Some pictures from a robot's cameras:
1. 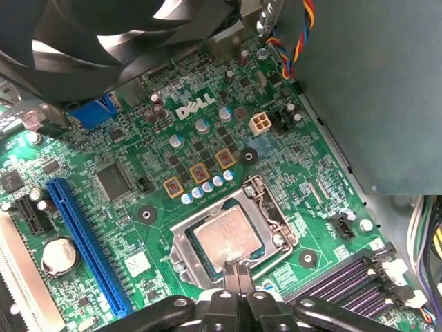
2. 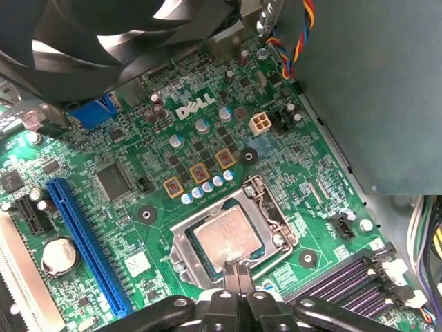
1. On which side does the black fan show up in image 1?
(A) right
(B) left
B
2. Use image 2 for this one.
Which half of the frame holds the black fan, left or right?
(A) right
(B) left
B
